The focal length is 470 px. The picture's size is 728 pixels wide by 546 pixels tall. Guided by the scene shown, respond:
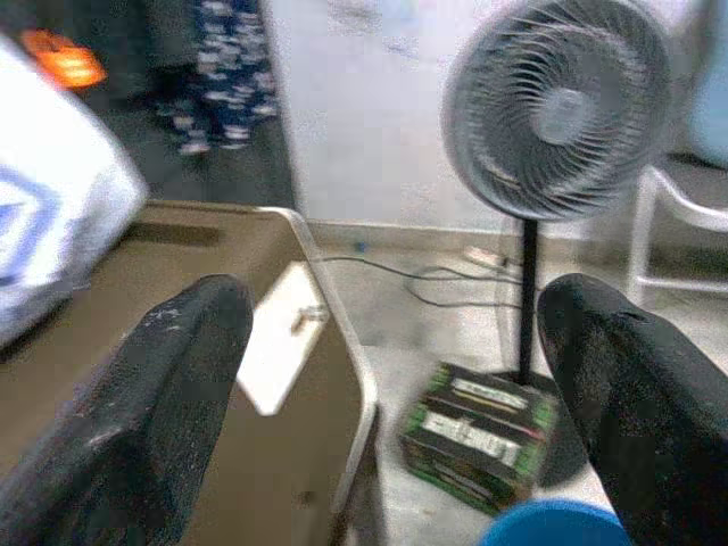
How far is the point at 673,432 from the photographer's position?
6.2cm

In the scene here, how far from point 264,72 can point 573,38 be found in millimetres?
757

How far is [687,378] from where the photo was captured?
6.3cm

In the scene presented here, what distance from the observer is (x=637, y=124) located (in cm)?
53.8

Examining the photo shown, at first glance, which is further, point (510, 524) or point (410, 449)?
point (410, 449)

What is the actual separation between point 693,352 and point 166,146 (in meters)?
0.97

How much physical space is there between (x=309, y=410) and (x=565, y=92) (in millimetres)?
451

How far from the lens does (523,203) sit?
0.58m

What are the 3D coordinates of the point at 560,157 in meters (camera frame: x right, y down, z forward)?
(0.233, -0.139, 0.564)

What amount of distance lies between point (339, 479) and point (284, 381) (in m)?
0.11

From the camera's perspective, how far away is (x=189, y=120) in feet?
2.91

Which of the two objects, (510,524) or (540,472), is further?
(540,472)

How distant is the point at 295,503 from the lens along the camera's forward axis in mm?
292

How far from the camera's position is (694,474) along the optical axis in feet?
0.19

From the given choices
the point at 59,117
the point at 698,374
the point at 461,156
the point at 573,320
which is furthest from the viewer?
the point at 461,156

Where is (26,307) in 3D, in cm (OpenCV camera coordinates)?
(-18.0, 1.9, 24.4)

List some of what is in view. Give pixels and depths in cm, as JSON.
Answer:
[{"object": "olive case", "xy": [294, 427], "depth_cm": 29.8}]

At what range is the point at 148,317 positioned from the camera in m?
0.08
